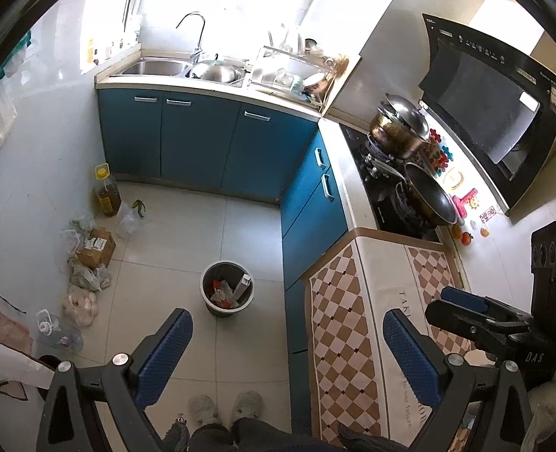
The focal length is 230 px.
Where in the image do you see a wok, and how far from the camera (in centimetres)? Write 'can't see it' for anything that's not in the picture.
column 432, row 195, 79.9 cm
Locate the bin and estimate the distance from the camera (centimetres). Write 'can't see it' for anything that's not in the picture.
column 227, row 288, 108.8 cm
